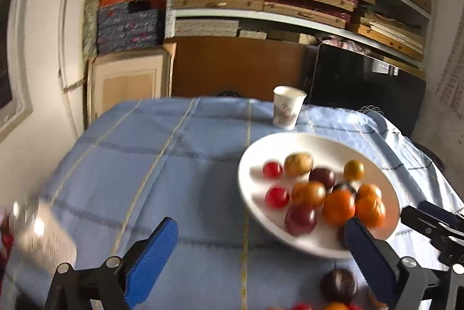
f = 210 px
### Between the orange fruit at (x=338, y=207) and the white plate at (x=331, y=154), which is further from where the shot was taken?
The white plate

### Let's figure out how wide the paper cup at (x=288, y=99) is.
Roughly 6.2 cm

### The dark purple fruit at (x=323, y=175) is how far from the paper cup at (x=288, y=99)?
Roughly 20.9 cm

### closer one? the paper cup at (x=288, y=99) / the dark purple fruit at (x=323, y=175)
The dark purple fruit

